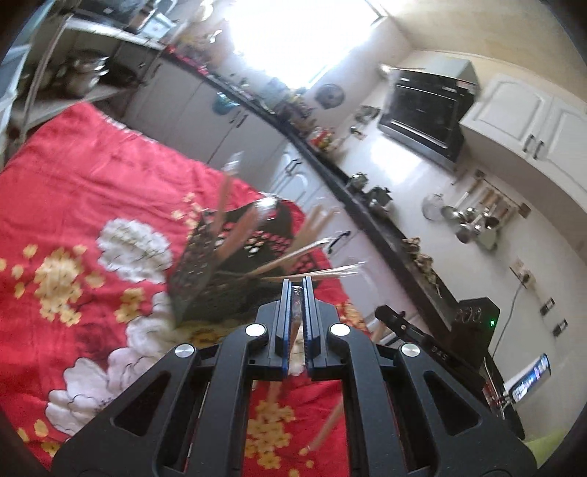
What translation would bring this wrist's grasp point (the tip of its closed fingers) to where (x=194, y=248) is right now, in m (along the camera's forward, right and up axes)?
(0.097, -0.106, 0.018)

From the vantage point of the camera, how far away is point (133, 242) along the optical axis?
0.819ft

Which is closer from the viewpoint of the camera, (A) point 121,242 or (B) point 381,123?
(A) point 121,242

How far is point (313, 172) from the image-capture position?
125.0 centimetres

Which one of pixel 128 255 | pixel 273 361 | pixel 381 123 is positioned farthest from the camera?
pixel 381 123

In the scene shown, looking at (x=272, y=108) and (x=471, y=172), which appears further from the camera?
(x=272, y=108)

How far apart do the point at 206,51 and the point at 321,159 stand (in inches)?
58.23

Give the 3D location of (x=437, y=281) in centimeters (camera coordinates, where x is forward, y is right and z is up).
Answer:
(96.2, 73.1, -24.6)

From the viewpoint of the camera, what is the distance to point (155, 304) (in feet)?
0.730

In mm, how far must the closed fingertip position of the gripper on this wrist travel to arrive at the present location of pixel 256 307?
185

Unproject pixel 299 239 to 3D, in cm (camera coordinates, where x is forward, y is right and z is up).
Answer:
(33.9, 0.9, -0.9)

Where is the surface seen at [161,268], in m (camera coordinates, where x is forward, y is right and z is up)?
(0.264, -0.177, -0.046)

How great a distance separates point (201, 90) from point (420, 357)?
180.9 centimetres

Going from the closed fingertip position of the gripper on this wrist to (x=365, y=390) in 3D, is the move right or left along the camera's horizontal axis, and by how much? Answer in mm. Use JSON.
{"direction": "right", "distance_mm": 20}

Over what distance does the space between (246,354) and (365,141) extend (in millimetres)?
2135

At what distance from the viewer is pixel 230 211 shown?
0.819 ft

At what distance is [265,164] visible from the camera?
1852 mm

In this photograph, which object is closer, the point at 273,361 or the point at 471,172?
the point at 273,361

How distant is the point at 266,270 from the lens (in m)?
0.234

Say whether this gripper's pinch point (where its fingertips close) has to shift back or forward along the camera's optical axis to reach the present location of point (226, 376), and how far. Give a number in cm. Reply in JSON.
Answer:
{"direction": "back", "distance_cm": 7.5}

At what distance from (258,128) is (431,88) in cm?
133.8

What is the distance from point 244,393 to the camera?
0.055 meters

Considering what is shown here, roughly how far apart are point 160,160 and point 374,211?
1.061 m

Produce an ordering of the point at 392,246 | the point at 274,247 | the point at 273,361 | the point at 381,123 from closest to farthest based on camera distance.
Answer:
1. the point at 273,361
2. the point at 274,247
3. the point at 392,246
4. the point at 381,123

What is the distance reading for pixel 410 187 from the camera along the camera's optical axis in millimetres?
1357

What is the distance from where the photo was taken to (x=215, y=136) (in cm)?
158.6

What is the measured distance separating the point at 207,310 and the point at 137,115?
5.924ft
